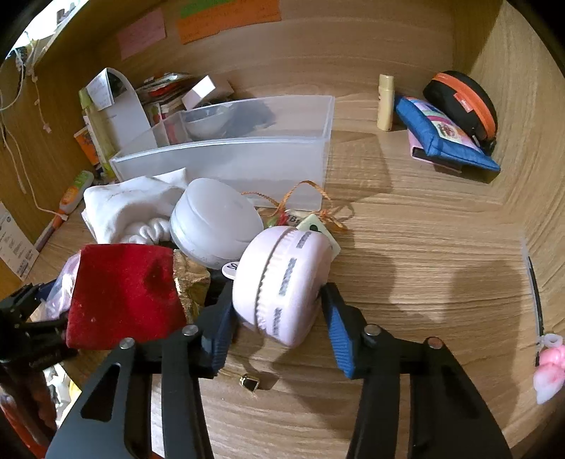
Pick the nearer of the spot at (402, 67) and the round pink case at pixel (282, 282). The round pink case at pixel (282, 282) is nearer.
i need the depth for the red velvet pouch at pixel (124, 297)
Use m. About 0.097 meters from the camera.
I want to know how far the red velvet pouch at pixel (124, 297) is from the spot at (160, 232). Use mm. Approximately 57 millimeters.
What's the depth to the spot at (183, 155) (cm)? The camera is 17.8 centimeters from the spot at (183, 155).
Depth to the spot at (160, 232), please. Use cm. 14.0 centimeters.
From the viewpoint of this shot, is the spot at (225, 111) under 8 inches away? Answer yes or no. no
